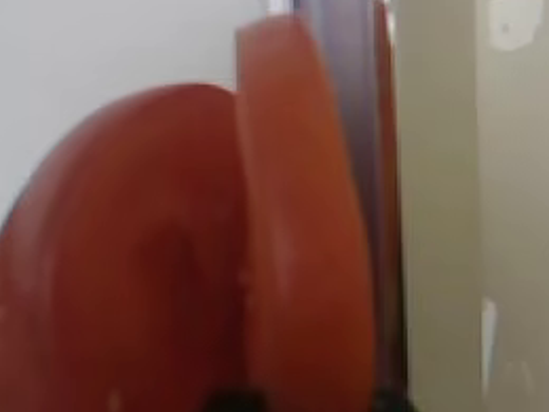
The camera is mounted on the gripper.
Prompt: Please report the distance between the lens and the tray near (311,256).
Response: Somewhere near 102 millimeters.

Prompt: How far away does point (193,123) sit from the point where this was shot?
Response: The camera is 126 millimeters from point (193,123).

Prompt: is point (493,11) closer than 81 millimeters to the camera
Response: No

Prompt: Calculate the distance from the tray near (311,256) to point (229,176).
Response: My estimate is 30 millimeters.

